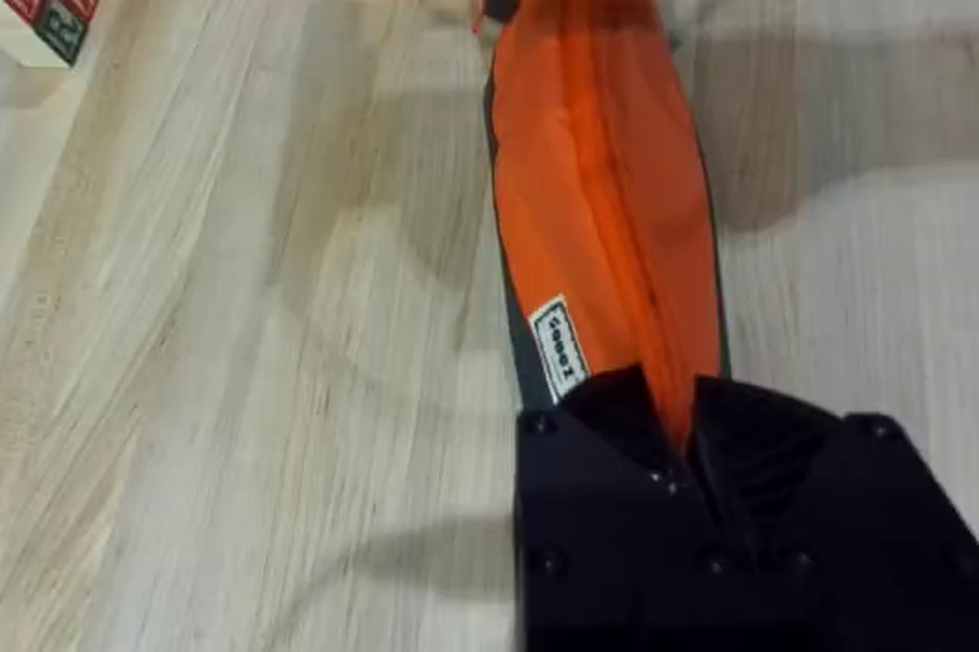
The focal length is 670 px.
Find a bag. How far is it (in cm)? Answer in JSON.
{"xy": [602, 176], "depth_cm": 20.7}
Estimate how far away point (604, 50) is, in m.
0.225
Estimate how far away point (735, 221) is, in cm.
29.5
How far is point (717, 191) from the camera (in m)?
0.301
